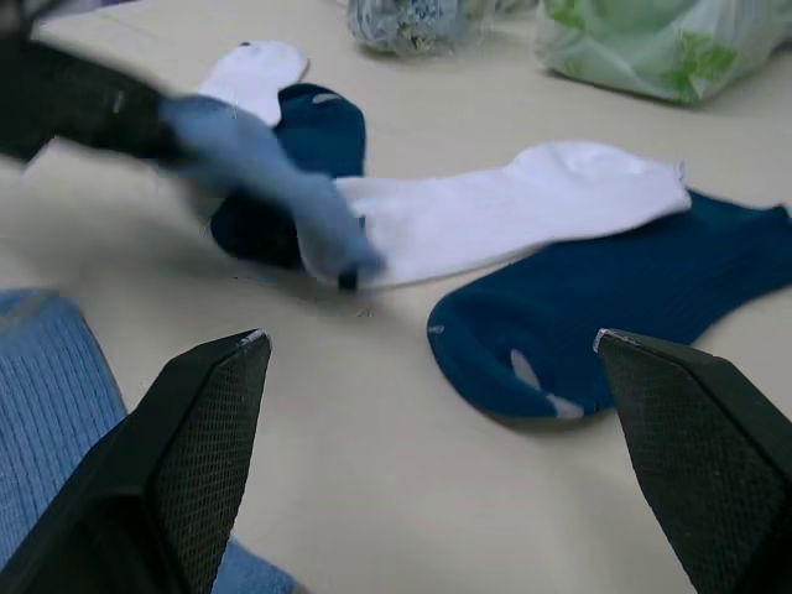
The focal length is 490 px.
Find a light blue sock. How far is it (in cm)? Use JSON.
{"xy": [238, 154], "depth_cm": 17.8}
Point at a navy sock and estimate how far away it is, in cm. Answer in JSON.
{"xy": [319, 130], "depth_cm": 32.9}
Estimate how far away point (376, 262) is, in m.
0.224
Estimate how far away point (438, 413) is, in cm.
17.5
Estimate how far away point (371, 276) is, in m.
0.225
